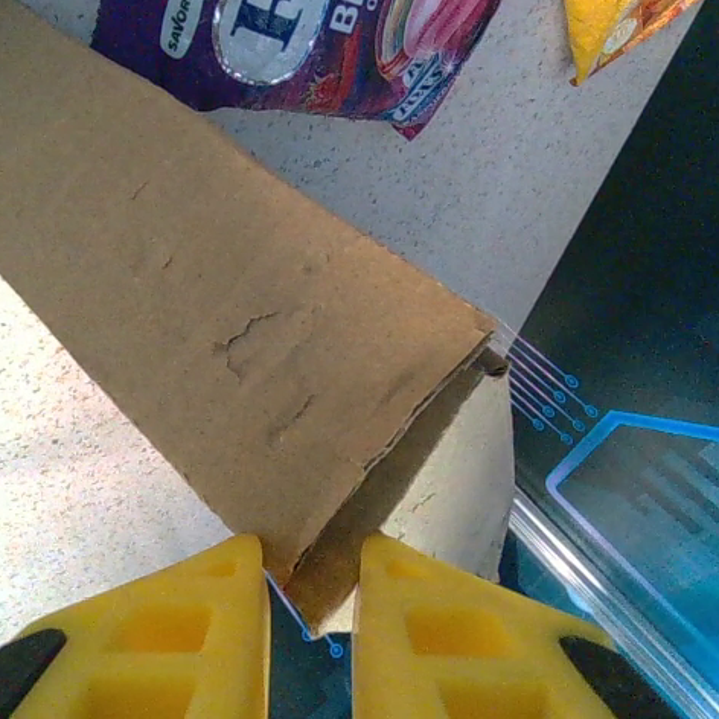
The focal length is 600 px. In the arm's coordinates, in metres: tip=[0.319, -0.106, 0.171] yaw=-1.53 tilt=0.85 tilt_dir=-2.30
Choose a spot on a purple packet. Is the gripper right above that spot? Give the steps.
Purple packet: pixel (302, 34)
Going straight down, the gripper lands at: (263, 510)
Error right in the image ~ 0.100 m
Error up in the image ~ -0.009 m (as if seen from straight overhead; perspective puts the point's pixel above the landing spot)
Image right, in the arm's axes = (cos(yaw), sin(yaw)) = (cos(-1.53), sin(-1.53)) = (0.041, -0.999)
Image up, in the arm's axes = (-sin(yaw), cos(yaw)) = (0.999, 0.041)
Move = error right * image right + error up * image up = 0.100 * (0.041, -0.999) + (-0.009) * (0.999, 0.041) = (-0.005, -0.100) m
New position = tip + move = (0.319, -0.106) + (-0.005, -0.100) = (0.314, -0.206) m
Length of the move = sqrt((-0.005)**2 + (-0.100)**2) = 0.100 m
Lined up (within 0.02 m)? 0.100 >= 0.02, so no
